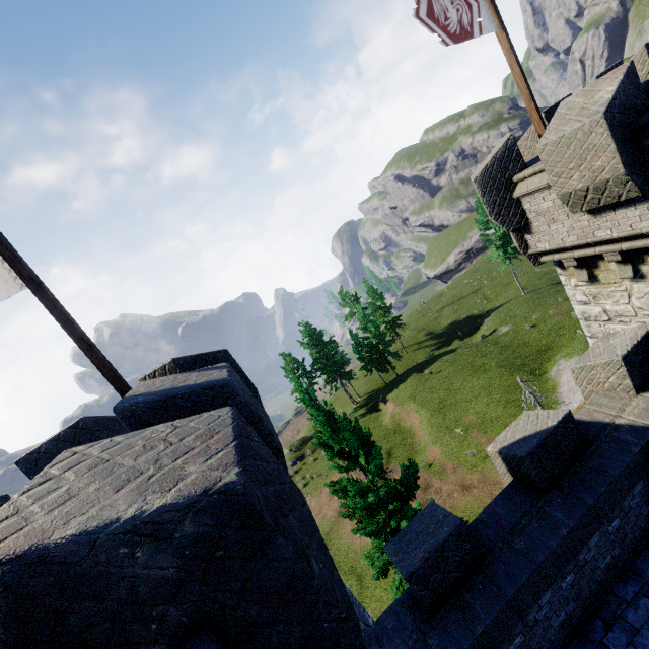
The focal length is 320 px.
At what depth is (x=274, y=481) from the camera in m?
2.30

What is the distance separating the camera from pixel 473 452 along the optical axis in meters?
24.1

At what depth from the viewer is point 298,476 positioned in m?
36.9

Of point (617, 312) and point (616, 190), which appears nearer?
point (616, 190)

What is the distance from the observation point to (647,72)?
10.6 meters

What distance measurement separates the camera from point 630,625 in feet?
17.5

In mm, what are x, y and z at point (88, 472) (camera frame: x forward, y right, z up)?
(2072, -1506, -942)

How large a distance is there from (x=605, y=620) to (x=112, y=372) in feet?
30.8

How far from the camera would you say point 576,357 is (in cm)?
2338

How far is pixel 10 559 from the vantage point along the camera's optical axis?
1.40 m

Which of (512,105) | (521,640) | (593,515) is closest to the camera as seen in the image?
(521,640)

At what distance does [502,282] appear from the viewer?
171 ft

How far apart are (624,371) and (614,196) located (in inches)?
142

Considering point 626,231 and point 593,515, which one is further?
point 626,231

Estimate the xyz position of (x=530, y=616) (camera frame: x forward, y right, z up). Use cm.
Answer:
(526, 335, -473)

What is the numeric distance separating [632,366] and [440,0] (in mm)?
8555

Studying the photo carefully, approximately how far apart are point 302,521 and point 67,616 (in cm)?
129

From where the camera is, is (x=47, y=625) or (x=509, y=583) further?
(x=509, y=583)

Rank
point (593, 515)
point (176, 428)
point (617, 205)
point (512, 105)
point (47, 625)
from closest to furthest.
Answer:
point (47, 625) < point (176, 428) < point (593, 515) < point (617, 205) < point (512, 105)

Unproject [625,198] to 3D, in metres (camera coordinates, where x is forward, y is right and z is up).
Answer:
(6.56, 6.08, 2.55)

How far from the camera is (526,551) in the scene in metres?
5.50

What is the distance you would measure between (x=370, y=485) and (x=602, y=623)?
7953 millimetres

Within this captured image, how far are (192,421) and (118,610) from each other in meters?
1.30
